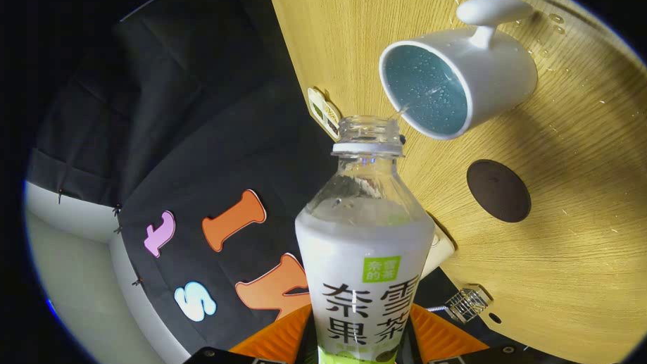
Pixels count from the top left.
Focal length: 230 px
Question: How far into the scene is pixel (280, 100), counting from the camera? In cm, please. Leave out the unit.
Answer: 100.2

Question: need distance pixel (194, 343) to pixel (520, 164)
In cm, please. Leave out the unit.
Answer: 137.4

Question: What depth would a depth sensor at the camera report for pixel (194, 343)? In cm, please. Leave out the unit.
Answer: 71.6

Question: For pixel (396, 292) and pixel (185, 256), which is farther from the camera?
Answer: pixel (185, 256)

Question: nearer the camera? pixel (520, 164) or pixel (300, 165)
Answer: pixel (520, 164)

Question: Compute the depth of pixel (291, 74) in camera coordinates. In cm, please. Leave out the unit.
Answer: 104.9

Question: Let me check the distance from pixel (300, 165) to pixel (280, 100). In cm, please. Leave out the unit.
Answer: 40.3

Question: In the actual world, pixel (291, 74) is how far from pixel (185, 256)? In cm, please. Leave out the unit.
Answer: 108.9

